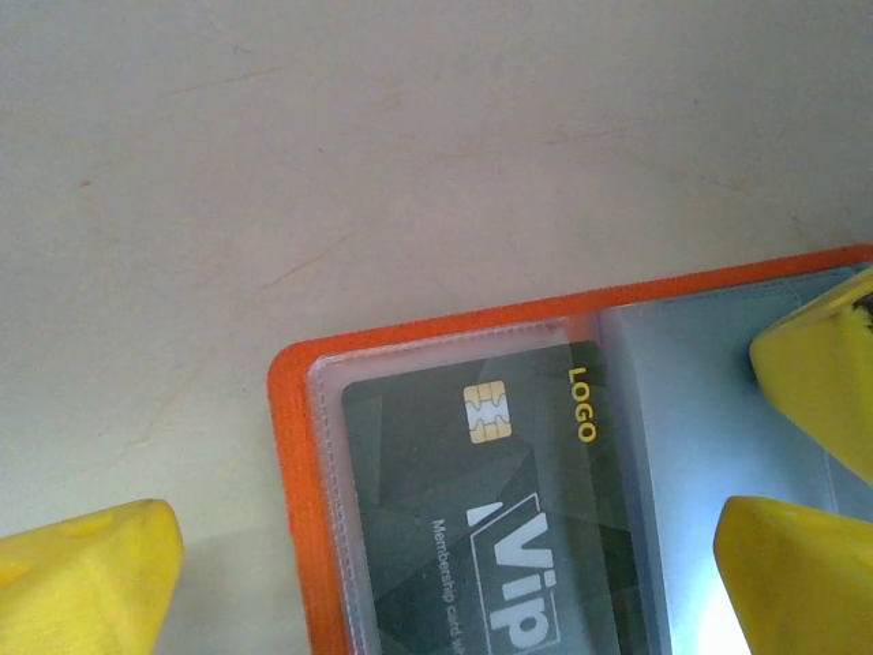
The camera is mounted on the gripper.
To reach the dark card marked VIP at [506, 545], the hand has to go right.
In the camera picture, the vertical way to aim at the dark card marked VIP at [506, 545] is down.
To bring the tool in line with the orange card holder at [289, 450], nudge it left.
